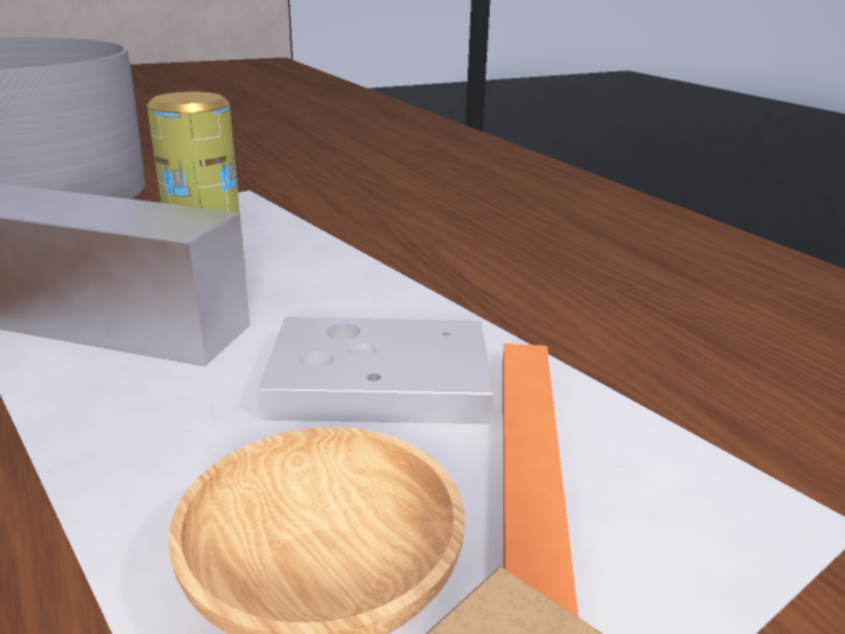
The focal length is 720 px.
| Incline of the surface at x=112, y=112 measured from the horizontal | 89° |
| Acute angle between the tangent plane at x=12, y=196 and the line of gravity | 90° |
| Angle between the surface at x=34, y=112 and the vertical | 1° |
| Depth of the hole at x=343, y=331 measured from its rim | 0.8 cm |
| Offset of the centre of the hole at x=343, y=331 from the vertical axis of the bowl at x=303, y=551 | 17.1 cm |
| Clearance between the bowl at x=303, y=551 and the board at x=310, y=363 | 5.1 cm |
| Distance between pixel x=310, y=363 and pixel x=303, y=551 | 13.2 cm |
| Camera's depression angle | 27° |
